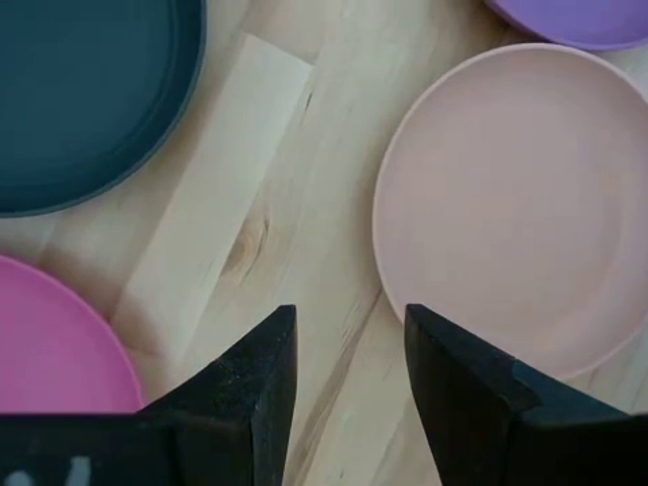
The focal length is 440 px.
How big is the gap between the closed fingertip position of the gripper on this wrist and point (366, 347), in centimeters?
16.7

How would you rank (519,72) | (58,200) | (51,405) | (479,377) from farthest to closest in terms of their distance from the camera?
1. (519,72)
2. (51,405)
3. (58,200)
4. (479,377)

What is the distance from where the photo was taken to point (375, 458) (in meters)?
0.276

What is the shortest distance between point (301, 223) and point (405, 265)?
0.215 feet

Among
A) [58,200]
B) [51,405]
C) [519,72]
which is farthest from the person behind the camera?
[519,72]

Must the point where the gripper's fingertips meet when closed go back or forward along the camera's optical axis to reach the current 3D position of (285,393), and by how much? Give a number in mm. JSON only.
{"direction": "back", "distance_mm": 26}

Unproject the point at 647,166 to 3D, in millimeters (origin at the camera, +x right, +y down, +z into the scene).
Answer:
(203, -48, 276)

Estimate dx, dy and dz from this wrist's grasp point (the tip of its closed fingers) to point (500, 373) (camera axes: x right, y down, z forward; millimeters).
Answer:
(20, 1, -39)

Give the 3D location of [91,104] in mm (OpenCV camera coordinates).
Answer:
(-122, -73, 226)

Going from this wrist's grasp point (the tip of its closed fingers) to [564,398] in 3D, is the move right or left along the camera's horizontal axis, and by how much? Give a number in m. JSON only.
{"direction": "right", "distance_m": 0.026}

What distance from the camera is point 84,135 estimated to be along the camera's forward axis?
22.6cm

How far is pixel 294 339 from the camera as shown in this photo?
0.091 metres

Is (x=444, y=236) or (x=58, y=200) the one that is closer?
(x=58, y=200)

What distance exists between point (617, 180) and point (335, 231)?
18.6cm

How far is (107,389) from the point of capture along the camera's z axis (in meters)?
0.231

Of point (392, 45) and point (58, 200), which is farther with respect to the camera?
point (392, 45)

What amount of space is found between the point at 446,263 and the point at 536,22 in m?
0.152

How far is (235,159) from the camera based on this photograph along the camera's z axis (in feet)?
0.810

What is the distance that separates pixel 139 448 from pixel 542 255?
29.0 cm

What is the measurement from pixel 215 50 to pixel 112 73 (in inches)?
2.19

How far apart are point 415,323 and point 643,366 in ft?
0.983

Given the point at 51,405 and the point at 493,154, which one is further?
the point at 493,154

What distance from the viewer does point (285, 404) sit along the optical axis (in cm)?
8.4

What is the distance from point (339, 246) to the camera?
0.261m

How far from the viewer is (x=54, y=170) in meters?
0.223

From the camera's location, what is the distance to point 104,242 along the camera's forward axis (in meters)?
0.237

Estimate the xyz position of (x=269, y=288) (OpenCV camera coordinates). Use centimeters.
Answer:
(-3.2, 2.7, 25.6)
